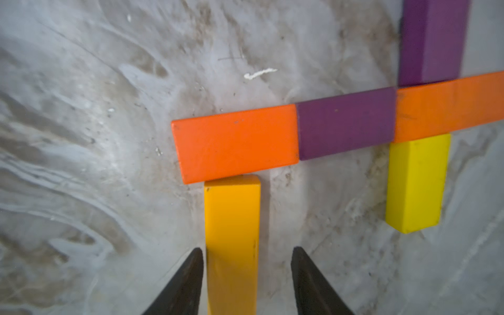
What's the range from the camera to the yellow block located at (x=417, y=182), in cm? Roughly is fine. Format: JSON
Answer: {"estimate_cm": 11}
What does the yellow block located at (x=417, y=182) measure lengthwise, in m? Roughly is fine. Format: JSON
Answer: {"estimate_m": 0.06}
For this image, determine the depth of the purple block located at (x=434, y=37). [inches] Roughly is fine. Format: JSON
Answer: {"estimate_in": 4}
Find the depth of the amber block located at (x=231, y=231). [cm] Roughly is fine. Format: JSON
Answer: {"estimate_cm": 9}
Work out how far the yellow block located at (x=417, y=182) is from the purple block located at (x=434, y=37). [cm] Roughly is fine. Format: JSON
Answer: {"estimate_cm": 8}
